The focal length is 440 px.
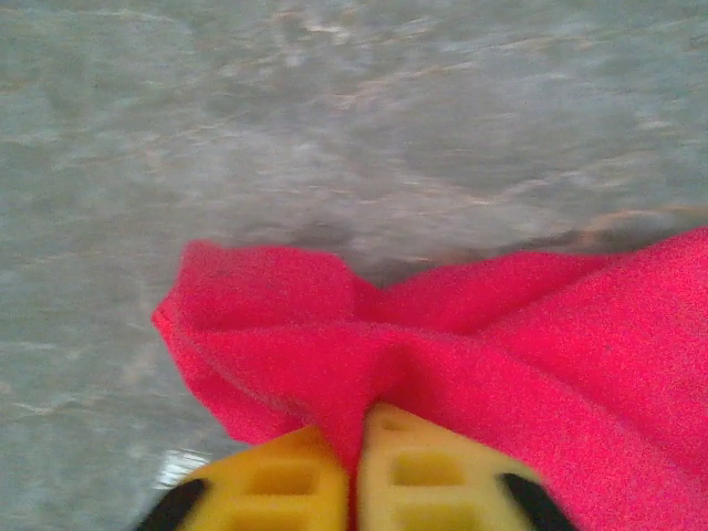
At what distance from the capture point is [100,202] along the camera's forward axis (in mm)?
210

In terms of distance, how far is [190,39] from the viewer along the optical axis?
0.209 metres

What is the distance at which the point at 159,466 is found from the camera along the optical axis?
0.220 metres

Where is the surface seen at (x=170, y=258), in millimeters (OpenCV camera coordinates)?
(-88, -4, 214)

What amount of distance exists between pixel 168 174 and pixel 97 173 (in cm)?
3.4

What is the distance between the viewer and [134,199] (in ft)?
0.694

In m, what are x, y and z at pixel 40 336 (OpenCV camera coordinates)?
(-0.152, 0.035, 0.212)

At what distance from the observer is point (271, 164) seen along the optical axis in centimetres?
21.5

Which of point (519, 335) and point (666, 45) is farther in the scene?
point (666, 45)

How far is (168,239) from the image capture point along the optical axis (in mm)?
213

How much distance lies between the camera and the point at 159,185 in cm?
21.2

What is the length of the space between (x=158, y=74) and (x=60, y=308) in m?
0.124

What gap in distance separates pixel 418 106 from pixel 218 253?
0.406 ft

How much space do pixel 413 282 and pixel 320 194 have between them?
0.064 metres

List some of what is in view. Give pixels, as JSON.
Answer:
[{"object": "t-shirt", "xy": [476, 332]}]

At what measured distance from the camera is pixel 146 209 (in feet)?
0.696
